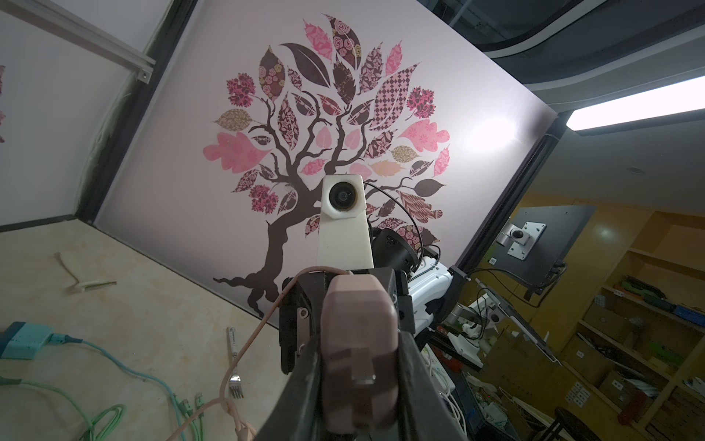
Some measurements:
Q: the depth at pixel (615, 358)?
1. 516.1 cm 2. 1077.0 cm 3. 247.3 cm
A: 3
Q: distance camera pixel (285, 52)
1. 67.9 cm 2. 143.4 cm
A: 1
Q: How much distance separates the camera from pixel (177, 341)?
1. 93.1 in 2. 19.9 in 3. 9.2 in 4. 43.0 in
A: 2
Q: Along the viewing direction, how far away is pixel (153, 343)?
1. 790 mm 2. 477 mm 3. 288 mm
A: 2
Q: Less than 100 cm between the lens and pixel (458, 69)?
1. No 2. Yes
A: 2
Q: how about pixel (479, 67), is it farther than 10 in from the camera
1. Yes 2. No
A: 1
